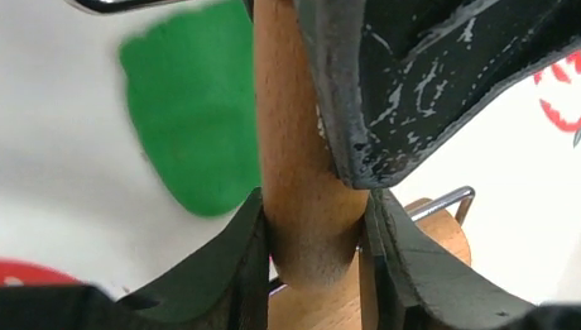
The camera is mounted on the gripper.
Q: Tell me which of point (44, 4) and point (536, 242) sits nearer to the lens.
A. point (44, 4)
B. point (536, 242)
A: A
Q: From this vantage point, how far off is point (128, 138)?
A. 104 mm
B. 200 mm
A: B
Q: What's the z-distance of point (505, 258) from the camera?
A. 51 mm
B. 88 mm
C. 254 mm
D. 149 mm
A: C
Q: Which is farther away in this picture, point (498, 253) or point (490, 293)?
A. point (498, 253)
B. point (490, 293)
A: A
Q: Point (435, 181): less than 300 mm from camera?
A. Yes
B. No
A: A
